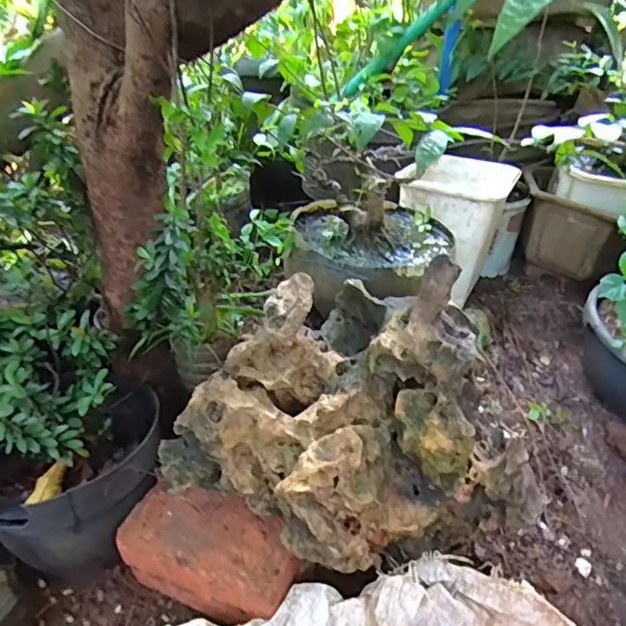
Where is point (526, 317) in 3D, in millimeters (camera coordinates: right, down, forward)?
(435, 9, 1072)

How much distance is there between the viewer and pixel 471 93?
1.200 metres

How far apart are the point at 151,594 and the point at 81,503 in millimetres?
160

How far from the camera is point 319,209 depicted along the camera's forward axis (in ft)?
2.679

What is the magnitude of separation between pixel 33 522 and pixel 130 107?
429 mm

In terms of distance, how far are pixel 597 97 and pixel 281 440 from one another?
3.206 ft

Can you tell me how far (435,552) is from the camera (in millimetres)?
580

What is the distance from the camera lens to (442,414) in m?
0.525

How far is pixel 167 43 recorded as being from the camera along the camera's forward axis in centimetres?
45.5

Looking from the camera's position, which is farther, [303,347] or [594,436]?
[594,436]

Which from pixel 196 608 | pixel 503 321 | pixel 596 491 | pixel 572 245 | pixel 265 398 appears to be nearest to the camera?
pixel 265 398

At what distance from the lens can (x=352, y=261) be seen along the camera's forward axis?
679mm

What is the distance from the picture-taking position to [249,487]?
54.4 centimetres

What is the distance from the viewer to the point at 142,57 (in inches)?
18.26

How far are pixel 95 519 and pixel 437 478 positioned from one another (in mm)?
372

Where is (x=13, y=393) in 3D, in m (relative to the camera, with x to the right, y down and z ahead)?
(-0.303, 0.082, 0.531)

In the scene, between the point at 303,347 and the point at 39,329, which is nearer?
the point at 303,347

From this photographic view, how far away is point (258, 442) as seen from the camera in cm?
52.8

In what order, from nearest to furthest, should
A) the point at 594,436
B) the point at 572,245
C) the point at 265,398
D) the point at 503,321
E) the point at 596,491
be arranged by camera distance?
the point at 265,398
the point at 596,491
the point at 594,436
the point at 503,321
the point at 572,245

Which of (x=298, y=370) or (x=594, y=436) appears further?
(x=594, y=436)

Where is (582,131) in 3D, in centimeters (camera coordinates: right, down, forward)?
(56.2, -37.9, 109.5)

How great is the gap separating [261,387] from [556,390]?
23.45 inches

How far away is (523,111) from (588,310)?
1.634ft
